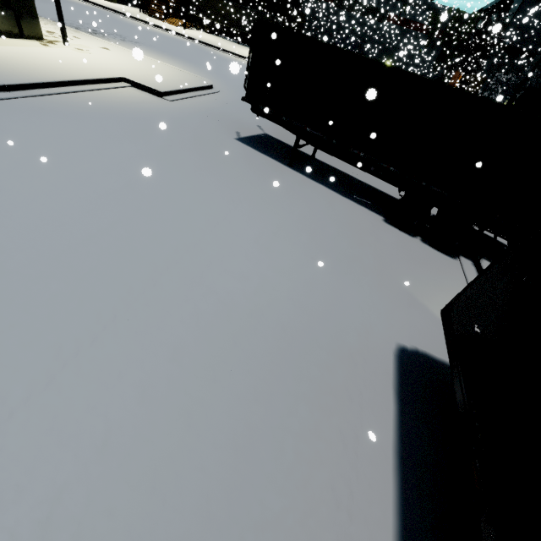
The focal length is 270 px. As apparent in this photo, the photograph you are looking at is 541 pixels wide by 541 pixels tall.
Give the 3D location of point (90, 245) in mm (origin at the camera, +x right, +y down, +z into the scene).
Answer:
(-3292, -457, 4957)

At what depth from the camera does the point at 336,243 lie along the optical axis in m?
7.02

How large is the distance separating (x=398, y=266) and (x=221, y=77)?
749 inches

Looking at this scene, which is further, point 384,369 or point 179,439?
point 384,369

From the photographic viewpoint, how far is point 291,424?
11.7ft

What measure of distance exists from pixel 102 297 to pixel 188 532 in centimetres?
324

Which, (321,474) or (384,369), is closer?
(321,474)

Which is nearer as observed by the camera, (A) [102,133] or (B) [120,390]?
(B) [120,390]

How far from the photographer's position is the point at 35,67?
33.7 ft

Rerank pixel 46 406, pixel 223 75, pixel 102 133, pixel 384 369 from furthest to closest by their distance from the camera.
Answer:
pixel 223 75 > pixel 102 133 > pixel 384 369 > pixel 46 406

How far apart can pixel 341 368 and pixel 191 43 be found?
113ft

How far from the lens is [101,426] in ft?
10.0

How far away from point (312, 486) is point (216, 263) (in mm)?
3825

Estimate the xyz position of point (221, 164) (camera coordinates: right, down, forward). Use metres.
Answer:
(-1.58, -3.44, 8.78)

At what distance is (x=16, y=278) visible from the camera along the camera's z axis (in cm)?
412

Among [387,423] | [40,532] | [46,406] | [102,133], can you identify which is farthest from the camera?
[102,133]

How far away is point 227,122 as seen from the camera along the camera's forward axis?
12.0 meters

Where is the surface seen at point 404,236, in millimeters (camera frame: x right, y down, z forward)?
(4102, -1048, 8281)

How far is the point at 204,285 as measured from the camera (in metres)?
4.93

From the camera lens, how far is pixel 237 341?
4246mm

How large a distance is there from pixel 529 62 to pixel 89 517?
6494 centimetres

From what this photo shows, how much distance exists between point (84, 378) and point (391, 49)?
198 feet

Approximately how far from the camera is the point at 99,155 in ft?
24.1
